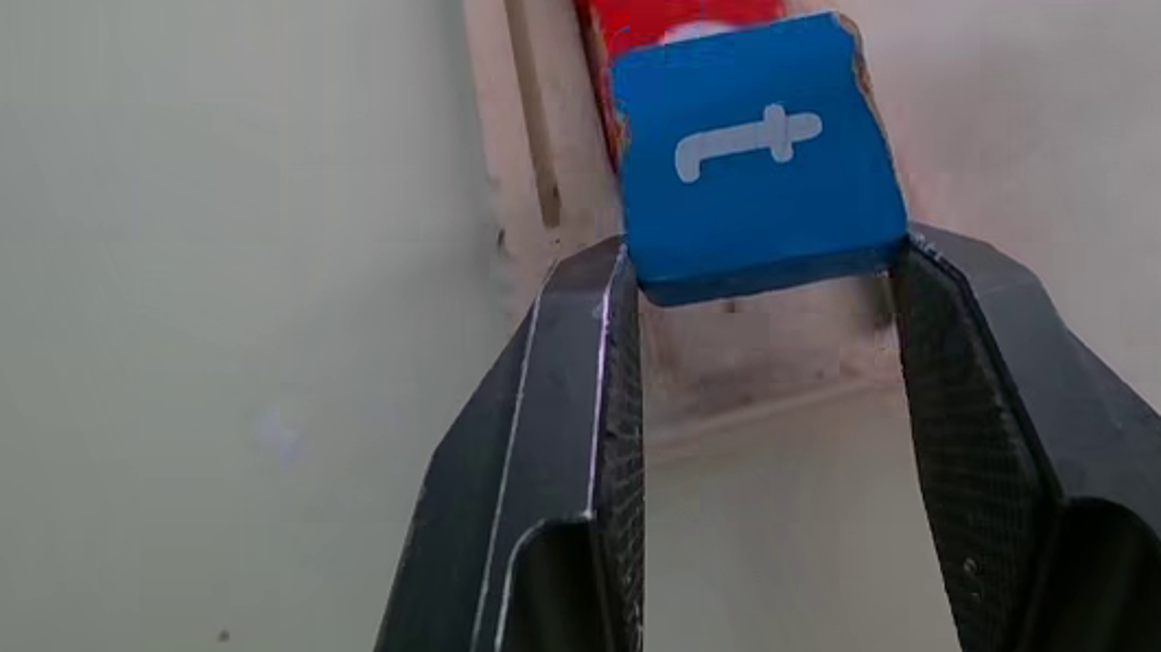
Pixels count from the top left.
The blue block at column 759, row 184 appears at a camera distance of 96 mm.
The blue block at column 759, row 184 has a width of 30 mm.
